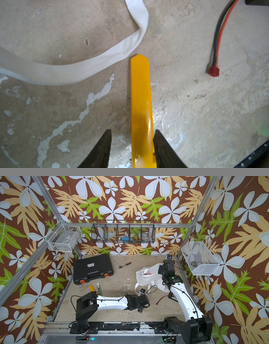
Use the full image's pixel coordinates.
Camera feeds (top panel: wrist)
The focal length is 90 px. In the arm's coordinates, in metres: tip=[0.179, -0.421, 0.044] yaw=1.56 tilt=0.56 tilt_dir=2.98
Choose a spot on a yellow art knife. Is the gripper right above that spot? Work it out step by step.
Yellow art knife: pixel (141, 109)
Going straight down, the gripper lands at: (132, 131)
Error right in the image ≈ 0.010 m
Error up in the image ≈ 0.022 m
Image right, in the arm's axes = (cos(yaw), sin(yaw)) = (cos(1.56), sin(1.56)) = (0.011, 1.000)
Image up, in the arm's axes = (-sin(yaw), cos(yaw)) = (-1.000, 0.011)
Move = error right × image right + error up × image up = 0.010 × (0.011, 1.000) + 0.022 × (-1.000, 0.011) = (-0.022, 0.010) m
New position = tip + move = (0.179, -0.421) + (-0.022, 0.010) = (0.157, -0.411) m
Distance to move = √((-0.022)² + 0.010²) = 0.024 m
Lined up (within 0.02 m)? 0.024 ≥ 0.02, so no
